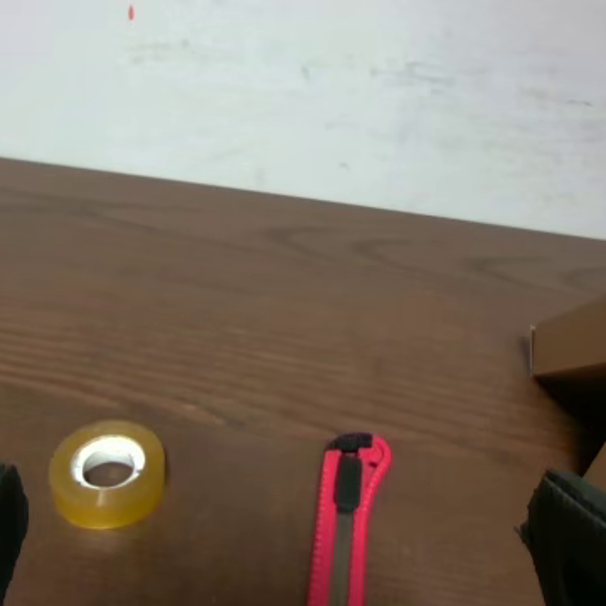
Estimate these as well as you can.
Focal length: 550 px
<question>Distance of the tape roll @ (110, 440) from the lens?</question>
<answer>29 centimetres from the camera.</answer>
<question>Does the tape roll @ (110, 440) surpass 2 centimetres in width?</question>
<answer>Yes</answer>
